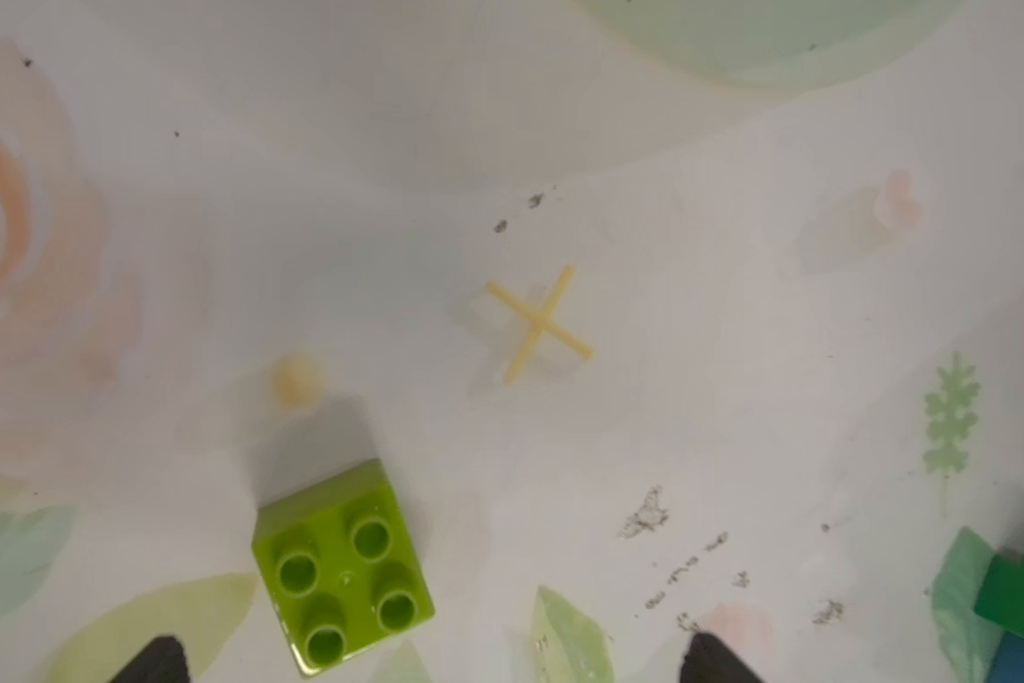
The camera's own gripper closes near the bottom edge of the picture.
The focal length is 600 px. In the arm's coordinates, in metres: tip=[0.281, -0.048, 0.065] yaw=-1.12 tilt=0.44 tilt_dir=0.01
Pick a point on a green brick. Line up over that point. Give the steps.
Green brick: pixel (330, 545)
Where the gripper would land: (407, 566)
Gap right in the image ~ -0.017 m
Gap up in the image ~ 0.006 m
Image right, in the arm's axes = (cos(yaw), sin(yaw)) = (cos(-1.12), sin(-1.12)) = (0.436, -0.900)
Image up, in the arm's axes = (-sin(yaw), cos(yaw)) = (0.900, 0.436)
Move = gap right * image right + gap up * image up = -0.017 * (0.436, -0.900) + 0.006 * (0.900, 0.436) = (-0.002, 0.018) m
Goal = tip + move = (0.281, -0.048) + (-0.002, 0.018) = (0.279, -0.030) m
Distance to move = sqrt((-0.002)**2 + 0.018**2) = 0.018 m
Already lined up (within 0.02 m)? 0.018 < 0.02, so yes
